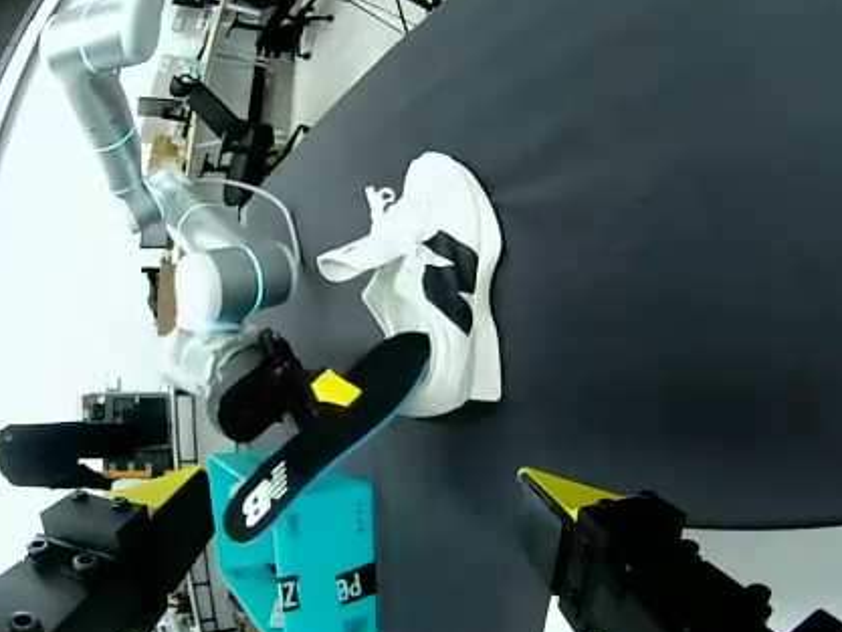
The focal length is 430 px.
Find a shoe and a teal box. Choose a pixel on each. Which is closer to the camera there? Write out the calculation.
Shoe: pixel (433, 249), depth ~ 40.9 cm
Teal box: pixel (301, 578), depth ~ 50.2 cm
Comparison: 40.9 < 50.2
Answer: shoe
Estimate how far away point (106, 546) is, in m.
0.057
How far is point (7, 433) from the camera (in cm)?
159.6
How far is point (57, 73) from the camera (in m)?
0.439
